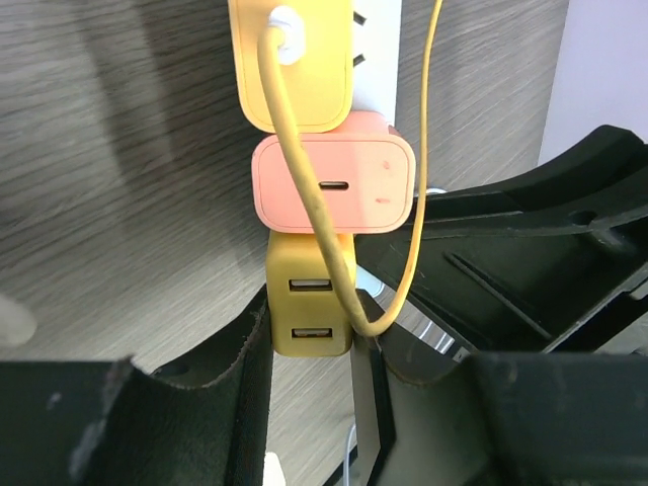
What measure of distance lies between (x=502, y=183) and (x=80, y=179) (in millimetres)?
163

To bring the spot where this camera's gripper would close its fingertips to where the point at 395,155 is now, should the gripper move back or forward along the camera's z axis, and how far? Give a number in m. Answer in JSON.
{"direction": "back", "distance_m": 0.049}

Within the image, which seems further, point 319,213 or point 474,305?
point 474,305

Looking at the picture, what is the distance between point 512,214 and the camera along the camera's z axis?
144 millimetres

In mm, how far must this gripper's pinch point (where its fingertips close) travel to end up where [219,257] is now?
45

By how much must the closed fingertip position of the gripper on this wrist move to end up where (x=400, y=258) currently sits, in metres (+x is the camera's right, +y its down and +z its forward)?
(0.032, -0.013, 0.003)

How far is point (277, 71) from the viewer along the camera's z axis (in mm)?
81

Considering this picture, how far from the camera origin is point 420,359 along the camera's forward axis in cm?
8.0

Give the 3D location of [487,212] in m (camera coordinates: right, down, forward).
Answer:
(0.070, -0.014, 0.171)

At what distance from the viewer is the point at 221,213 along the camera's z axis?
159 mm

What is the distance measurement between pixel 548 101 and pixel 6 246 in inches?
18.94

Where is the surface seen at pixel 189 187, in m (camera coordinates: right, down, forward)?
(-0.049, -0.021, 0.145)

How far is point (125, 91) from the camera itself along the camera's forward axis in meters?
0.12

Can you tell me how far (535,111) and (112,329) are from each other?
0.42m

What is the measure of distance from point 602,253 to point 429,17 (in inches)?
6.18

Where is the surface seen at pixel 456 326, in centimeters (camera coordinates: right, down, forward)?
(5.1, 3.2, 15.5)

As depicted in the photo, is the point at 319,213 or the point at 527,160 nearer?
the point at 319,213

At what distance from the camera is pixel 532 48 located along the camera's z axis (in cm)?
34.3

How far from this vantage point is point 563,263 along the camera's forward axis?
0.14 meters

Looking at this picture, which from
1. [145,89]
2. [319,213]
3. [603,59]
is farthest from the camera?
[603,59]

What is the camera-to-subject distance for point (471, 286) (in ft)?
0.50

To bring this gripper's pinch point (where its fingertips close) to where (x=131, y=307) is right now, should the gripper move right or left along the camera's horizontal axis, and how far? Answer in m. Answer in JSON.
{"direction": "left", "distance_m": 0.067}

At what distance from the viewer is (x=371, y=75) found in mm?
105

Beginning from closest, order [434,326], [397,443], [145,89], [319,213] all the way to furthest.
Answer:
[397,443] < [319,213] < [145,89] < [434,326]

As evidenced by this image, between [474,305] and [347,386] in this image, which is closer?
[474,305]

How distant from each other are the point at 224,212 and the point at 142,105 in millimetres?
50

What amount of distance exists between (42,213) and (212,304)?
74 mm
